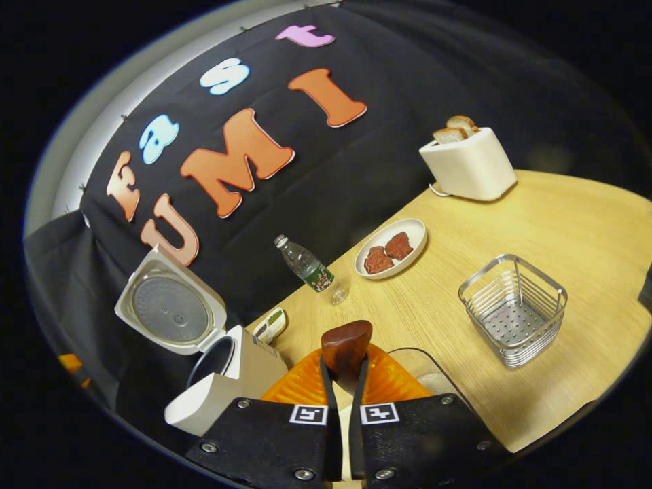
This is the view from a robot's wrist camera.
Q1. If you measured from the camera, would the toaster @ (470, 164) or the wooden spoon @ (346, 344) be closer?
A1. The wooden spoon

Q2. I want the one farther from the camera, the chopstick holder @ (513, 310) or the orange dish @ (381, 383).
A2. The chopstick holder

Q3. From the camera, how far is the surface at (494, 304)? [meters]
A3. 0.204 meters

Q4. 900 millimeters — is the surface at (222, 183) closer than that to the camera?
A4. Yes

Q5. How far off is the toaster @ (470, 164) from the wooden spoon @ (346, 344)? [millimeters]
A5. 422 millimeters

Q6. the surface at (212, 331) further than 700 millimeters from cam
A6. No

